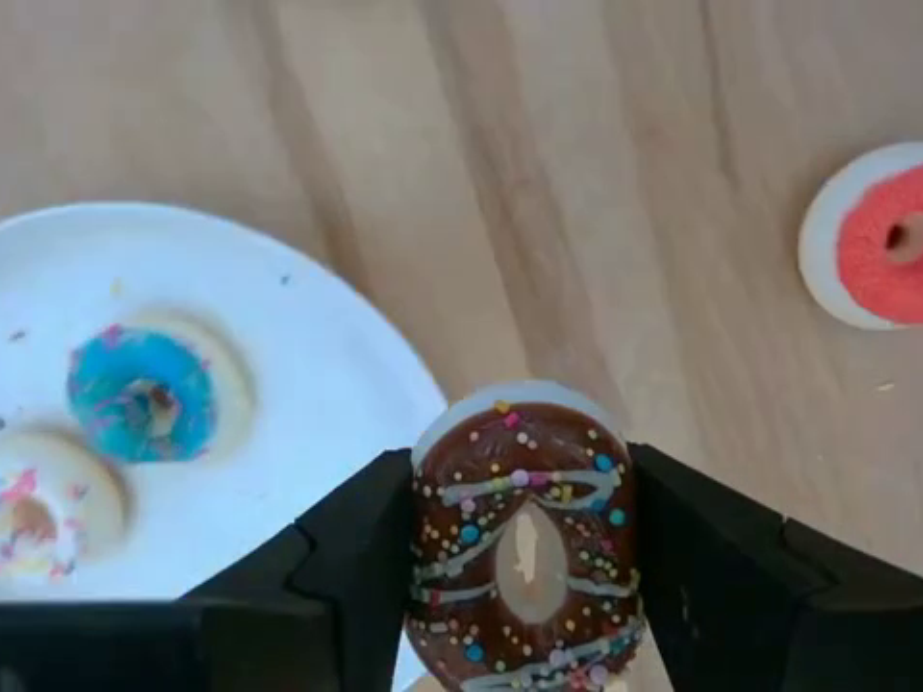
Suppose a straight sweep across the picture passes the small blue donut seen at (143, 404) and then the small brown donut seen at (527, 623). Does it end on the left or right side?
(1) left
(2) right
2
Using a heat-style depth colormap where near is light and far is dark, would the small brown donut seen at (527, 623) or the small blue donut seen at (143, 404) be the lighter patch? Pick the small brown donut seen at (527, 623) or the small blue donut seen at (143, 404).
(1) the small blue donut
(2) the small brown donut
2
Counting items across the picture from one side, which side, right or left, should you count from for the small blue donut seen at (143, 404) to be counted after the small brown donut seen at (527, 623)?
(1) right
(2) left
1
